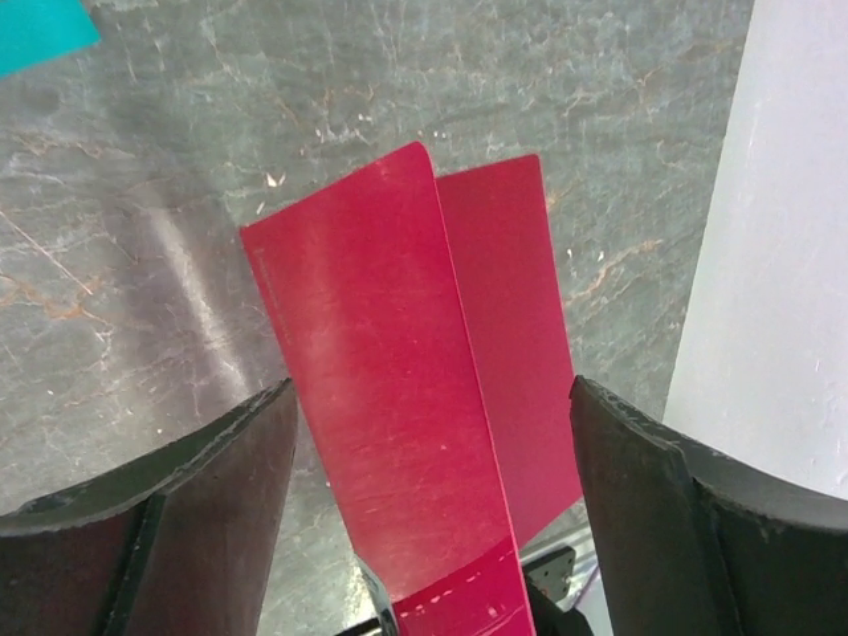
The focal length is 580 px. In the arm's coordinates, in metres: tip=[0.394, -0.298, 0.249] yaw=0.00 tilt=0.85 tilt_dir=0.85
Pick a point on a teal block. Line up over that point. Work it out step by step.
Teal block: at (12, 33)
Spot straight below the gripper: (191, 261)
Offset right in the image: about -0.067 m
Offset up in the image: about 0.108 m
Image right, in the arm's axes = (cos(yaw), sin(yaw)) = (cos(0.00), sin(0.00)) = (1.000, 0.000)
Image up, in the arm's axes = (-sin(yaw), cos(yaw)) = (0.000, 1.000)
Move = offset right * image right + offset up * image up = -0.067 * (1.000, 0.000) + 0.108 * (0.000, 1.000) = (-0.067, 0.108) m
Target = tip + move = (0.394, -0.298) + (-0.067, 0.108) = (0.327, -0.190) m
Length of the move = sqrt((-0.067)^2 + 0.108^2) = 0.127 m
Lined up already (within 0.02 m)? 0.127 >= 0.02, so no
